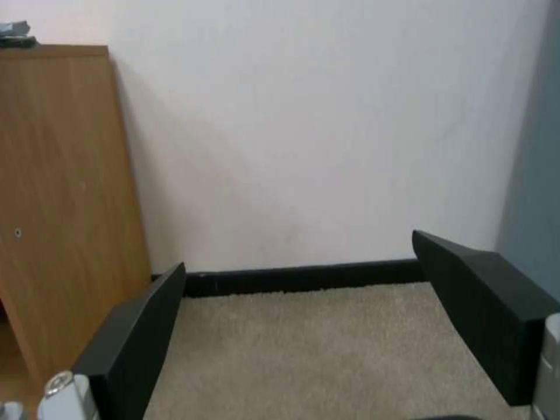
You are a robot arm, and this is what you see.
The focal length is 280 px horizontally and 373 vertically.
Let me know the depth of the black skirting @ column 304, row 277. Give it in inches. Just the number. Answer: 26.7
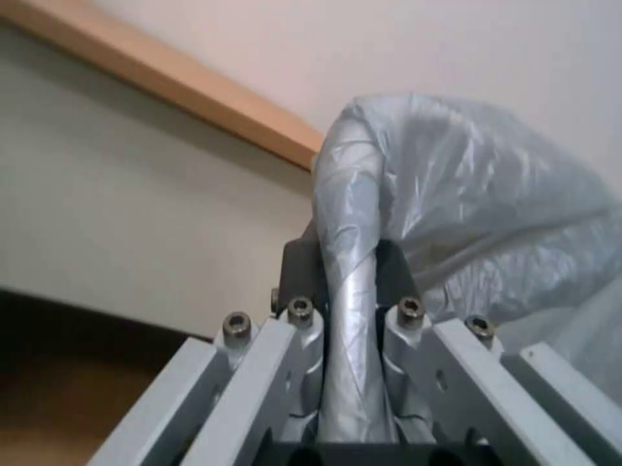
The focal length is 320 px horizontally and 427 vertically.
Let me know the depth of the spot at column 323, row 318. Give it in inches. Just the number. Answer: 4.1
